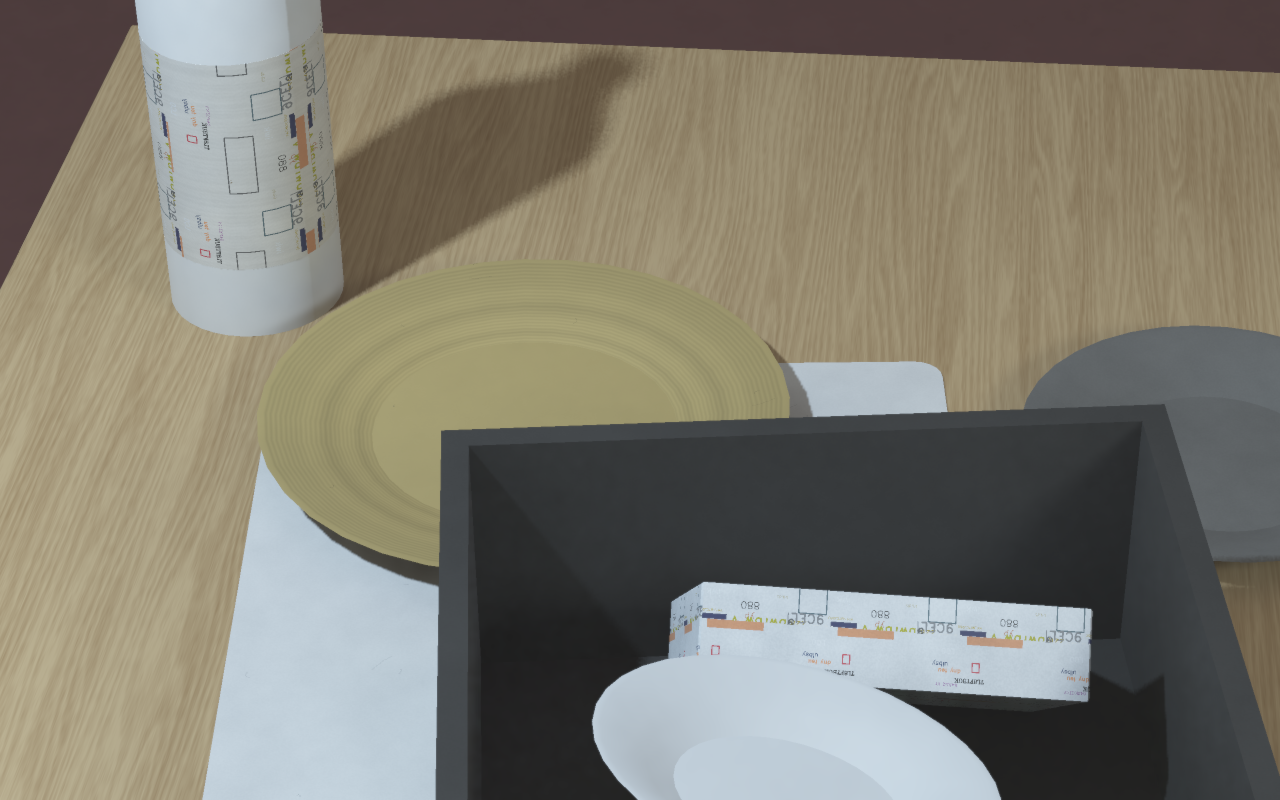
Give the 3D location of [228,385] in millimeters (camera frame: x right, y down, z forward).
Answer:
(-201, -7, 1503)

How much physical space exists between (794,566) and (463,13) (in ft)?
7.886

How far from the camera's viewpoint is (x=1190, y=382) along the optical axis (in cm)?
148.2

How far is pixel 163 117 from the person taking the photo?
1.479 meters

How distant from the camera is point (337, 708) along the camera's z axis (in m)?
1.308

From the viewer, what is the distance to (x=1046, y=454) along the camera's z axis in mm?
1273

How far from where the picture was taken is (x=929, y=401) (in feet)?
4.866

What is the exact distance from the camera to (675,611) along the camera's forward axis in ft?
4.163

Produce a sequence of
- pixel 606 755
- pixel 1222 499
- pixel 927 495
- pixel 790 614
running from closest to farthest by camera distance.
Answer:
pixel 606 755
pixel 790 614
pixel 927 495
pixel 1222 499

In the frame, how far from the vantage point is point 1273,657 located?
1.328m

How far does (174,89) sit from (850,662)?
0.474 m

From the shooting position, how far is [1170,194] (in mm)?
1634

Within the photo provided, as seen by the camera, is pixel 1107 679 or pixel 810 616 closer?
pixel 810 616

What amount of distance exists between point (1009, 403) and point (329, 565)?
340 millimetres

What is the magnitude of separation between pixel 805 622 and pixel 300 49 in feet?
1.415

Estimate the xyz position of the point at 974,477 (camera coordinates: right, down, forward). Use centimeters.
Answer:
(13.9, 3.2, 127.9)
